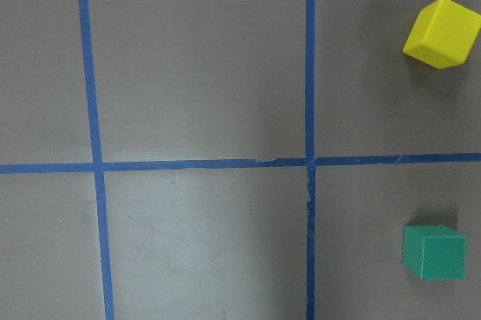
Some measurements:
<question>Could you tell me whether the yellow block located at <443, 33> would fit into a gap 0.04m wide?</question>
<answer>No.</answer>
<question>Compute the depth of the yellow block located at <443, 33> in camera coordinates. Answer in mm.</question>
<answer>400mm.</answer>
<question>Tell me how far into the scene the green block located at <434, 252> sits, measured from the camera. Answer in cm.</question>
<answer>43.8cm.</answer>
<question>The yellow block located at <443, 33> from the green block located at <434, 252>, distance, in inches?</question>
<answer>9.0in.</answer>
